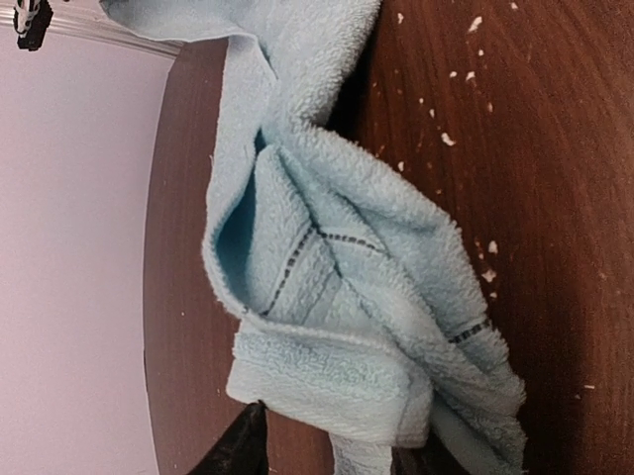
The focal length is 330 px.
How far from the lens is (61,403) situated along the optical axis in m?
0.412

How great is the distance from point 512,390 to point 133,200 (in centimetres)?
64.6

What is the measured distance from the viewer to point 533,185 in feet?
0.266

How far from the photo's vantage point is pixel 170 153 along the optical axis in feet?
1.445

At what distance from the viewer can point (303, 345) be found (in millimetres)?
100

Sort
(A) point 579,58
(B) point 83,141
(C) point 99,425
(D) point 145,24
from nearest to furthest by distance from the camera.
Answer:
1. (A) point 579,58
2. (D) point 145,24
3. (C) point 99,425
4. (B) point 83,141

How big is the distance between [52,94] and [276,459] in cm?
71.4

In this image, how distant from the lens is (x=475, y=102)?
0.096 metres

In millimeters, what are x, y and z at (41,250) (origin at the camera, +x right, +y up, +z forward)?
(-492, -5, 432)

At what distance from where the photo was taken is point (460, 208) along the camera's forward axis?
0.100 m

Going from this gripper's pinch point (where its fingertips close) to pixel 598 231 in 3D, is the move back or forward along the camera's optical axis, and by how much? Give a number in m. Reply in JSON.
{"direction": "back", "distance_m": 0.027}

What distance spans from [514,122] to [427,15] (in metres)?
0.065

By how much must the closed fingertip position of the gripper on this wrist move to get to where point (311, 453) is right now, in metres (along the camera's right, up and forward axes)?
(-0.008, -0.052, 0.054)

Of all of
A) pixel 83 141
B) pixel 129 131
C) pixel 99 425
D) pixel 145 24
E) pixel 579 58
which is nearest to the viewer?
pixel 579 58

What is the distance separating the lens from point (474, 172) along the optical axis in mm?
96

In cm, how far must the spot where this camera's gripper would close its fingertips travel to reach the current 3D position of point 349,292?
4.1

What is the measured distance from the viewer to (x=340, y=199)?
108 millimetres

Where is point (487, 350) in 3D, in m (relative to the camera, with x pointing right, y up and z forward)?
(0.045, -0.029, 0.082)

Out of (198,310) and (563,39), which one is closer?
(563,39)

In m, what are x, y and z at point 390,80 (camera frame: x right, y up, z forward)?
(0.027, 0.070, 0.125)

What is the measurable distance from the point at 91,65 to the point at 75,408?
0.666 metres

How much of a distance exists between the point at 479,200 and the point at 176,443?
444 mm

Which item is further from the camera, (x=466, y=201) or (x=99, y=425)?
(x=99, y=425)

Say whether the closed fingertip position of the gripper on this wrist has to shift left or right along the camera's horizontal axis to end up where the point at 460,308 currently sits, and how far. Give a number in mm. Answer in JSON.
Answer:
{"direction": "right", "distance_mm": 37}

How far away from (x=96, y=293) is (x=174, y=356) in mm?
276

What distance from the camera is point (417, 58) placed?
11.4 cm

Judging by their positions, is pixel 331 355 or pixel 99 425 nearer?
pixel 331 355
